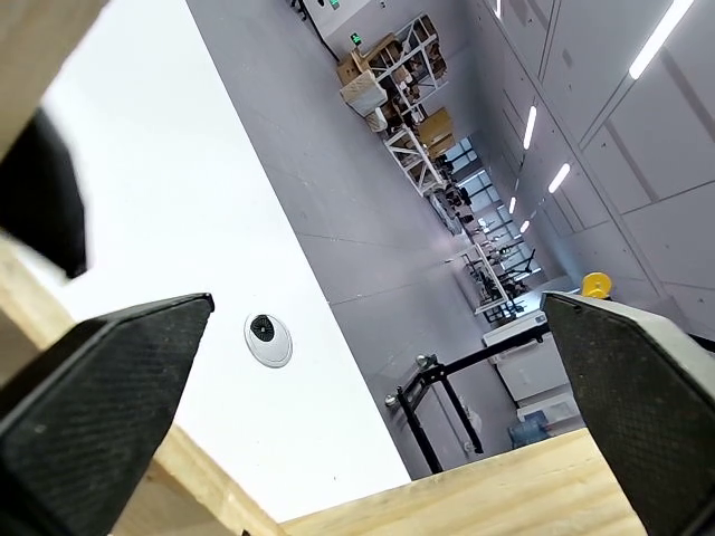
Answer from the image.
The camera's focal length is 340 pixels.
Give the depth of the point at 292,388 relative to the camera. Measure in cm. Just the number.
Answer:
29.2
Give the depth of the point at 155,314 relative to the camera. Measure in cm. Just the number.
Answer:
7.2
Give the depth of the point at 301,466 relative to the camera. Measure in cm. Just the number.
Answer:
26.2
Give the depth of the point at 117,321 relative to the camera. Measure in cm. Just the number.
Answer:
6.3
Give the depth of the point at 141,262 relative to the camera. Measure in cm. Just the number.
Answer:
23.1
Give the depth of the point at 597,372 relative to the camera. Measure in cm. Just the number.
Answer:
7.5
